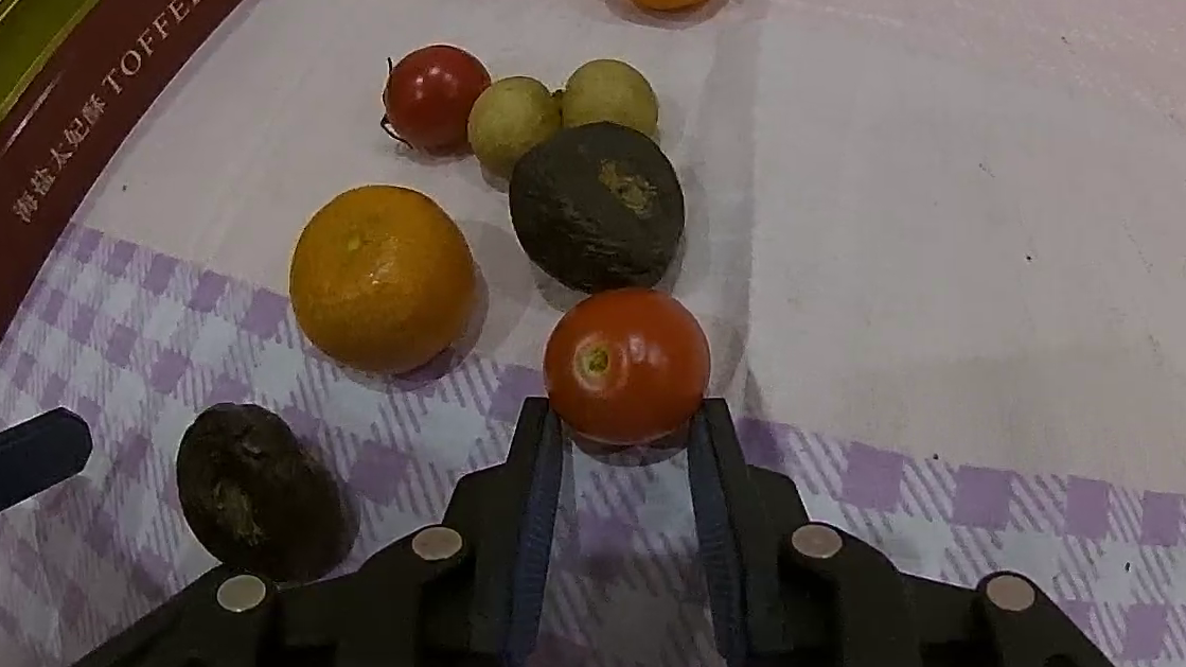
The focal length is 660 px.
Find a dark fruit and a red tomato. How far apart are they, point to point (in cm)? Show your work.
Dark fruit: at (258, 501), depth ≈ 10.6 cm
Red tomato: at (629, 356), depth ≈ 10.7 cm
Difference across the image ≈ 7.8 cm
Depth difference = 10.7 - 10.6 = 0.1 cm
Distance = sqrt(difference across the image^2 + depth difference^2) = sqrt(7.8^2 + 0.1^2) = 7.8 cm
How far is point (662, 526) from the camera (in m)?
0.12
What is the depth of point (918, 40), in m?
0.18
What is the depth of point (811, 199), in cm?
15.2
